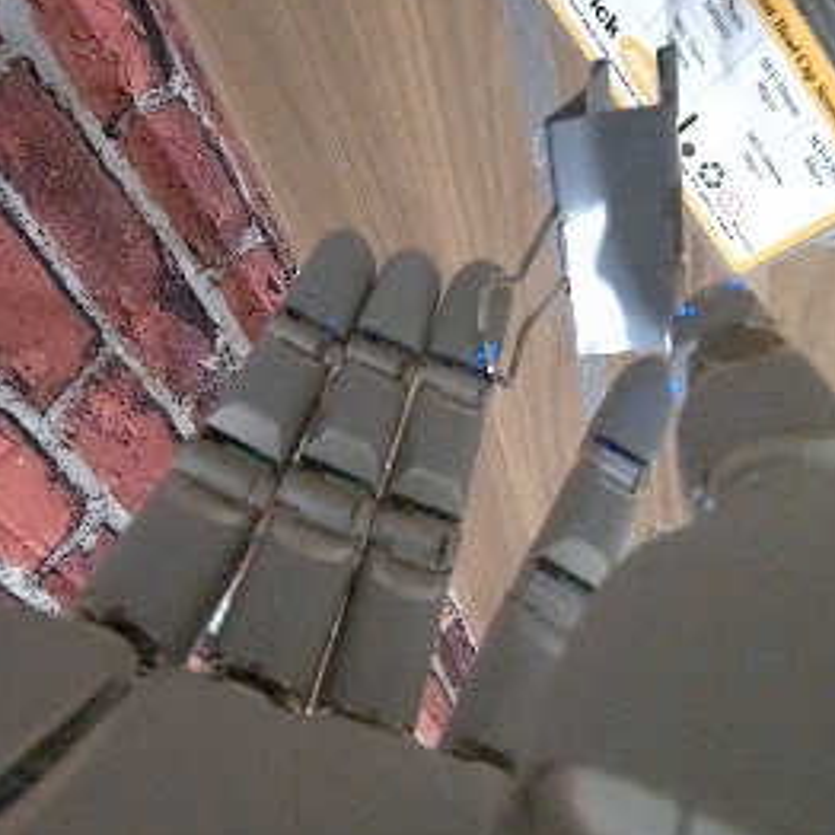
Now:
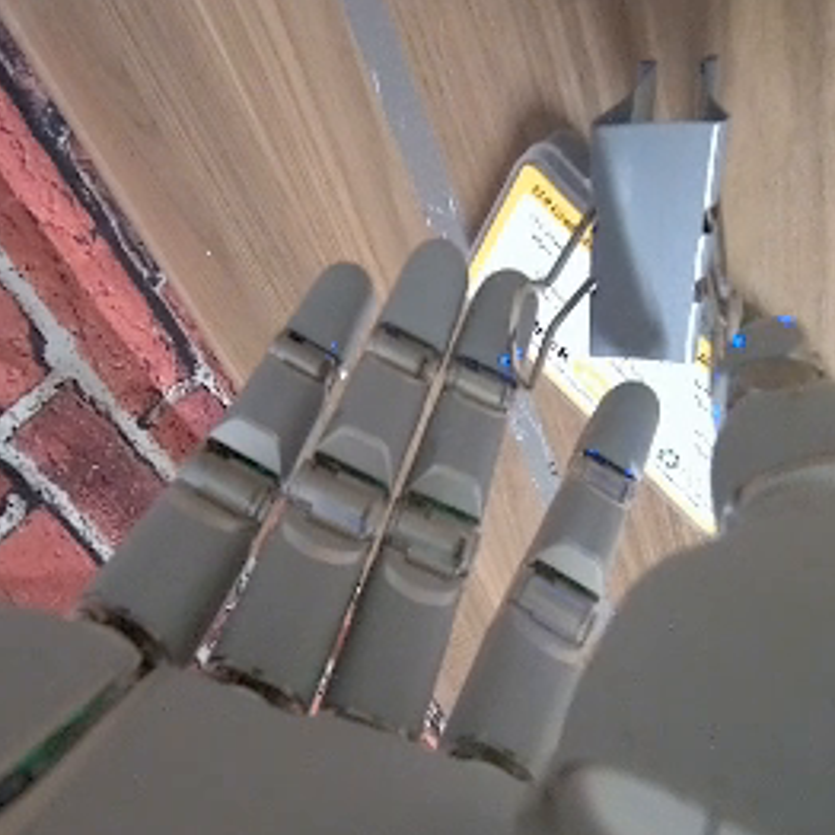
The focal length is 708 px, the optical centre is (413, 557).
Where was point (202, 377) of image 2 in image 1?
[180, 88]
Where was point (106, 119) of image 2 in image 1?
out of view
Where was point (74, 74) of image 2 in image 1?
out of view
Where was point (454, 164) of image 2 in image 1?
out of view
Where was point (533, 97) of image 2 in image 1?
out of view
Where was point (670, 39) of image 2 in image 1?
out of view
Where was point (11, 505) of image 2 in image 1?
out of view
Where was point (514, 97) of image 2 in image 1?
out of view
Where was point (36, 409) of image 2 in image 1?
out of view
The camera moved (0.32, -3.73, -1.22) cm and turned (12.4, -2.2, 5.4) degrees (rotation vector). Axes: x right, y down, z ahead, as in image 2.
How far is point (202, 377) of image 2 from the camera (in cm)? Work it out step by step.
Match in image 1: (180, 88)
Lens distortion: small, but non-square pixels can throw off triangulation
Estimated depth ~ 50.7 cm
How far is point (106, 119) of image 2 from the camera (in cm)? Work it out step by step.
Match in image 1: out of view, so can't triangulate
Estimated depth ~ 36.4 cm
